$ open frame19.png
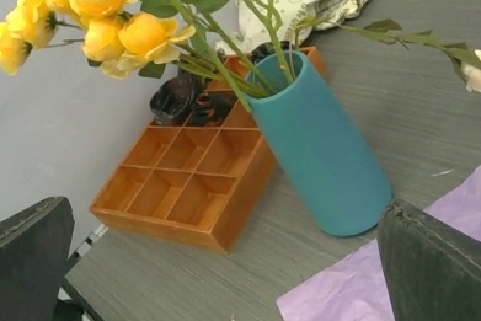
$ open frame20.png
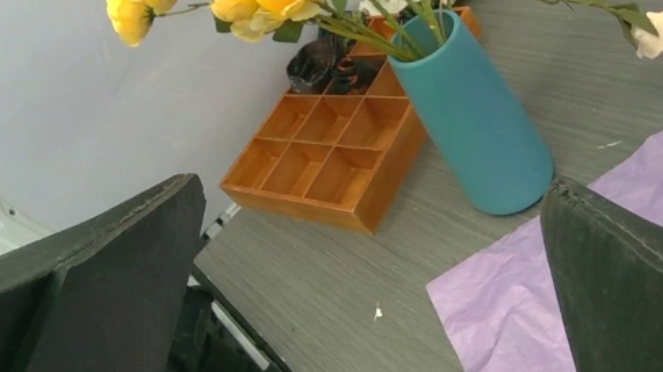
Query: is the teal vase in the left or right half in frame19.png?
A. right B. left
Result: A
